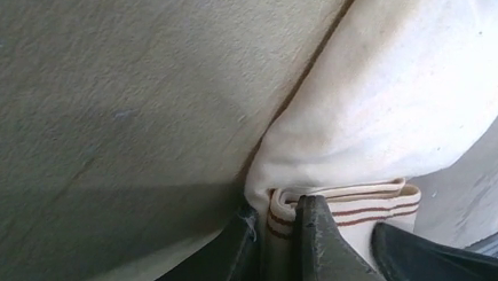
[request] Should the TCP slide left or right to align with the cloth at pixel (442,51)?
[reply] Easy: right.
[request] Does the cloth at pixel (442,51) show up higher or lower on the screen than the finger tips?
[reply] The cloth at pixel (442,51) is higher in the photo.
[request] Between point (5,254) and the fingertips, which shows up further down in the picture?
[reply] In the picture, point (5,254) appears further down.
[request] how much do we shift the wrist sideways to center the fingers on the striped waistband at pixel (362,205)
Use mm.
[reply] From here, 23 millimetres to the right.
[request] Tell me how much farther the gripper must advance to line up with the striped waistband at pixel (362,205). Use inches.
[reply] Roughly 0.3 inches ahead of the tips.
